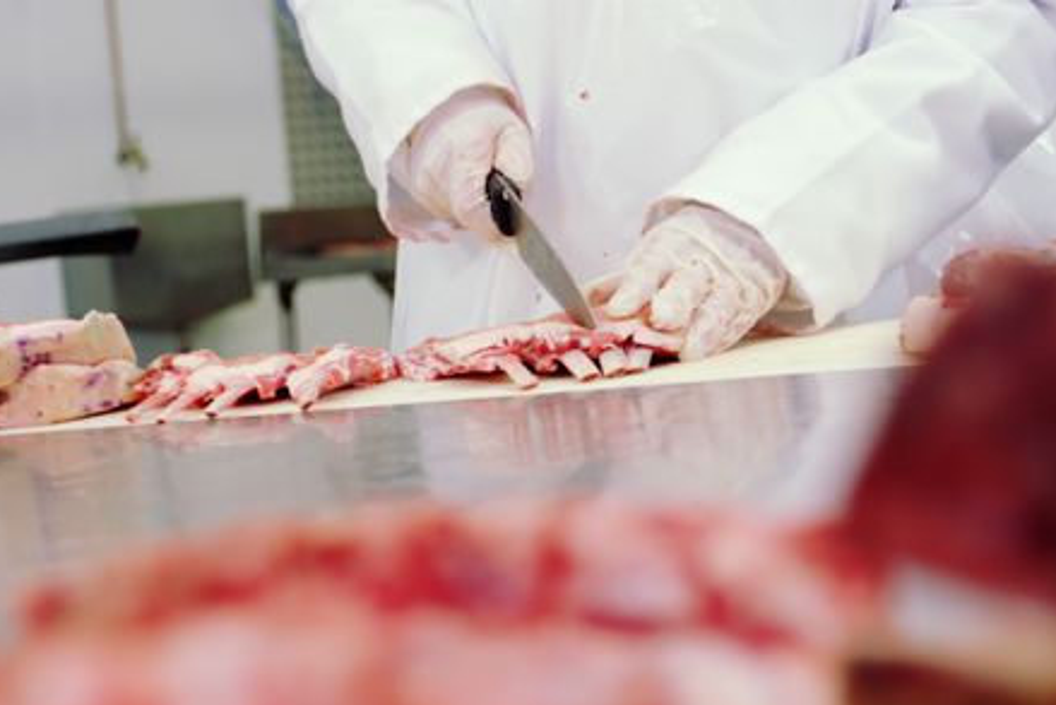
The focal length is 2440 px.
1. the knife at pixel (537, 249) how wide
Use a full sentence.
The real width of the knife at pixel (537, 249) is roughly 3 cm.
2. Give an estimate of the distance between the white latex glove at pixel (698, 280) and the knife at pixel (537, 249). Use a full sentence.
Between the white latex glove at pixel (698, 280) and the knife at pixel (537, 249), the distance is 18 cm.
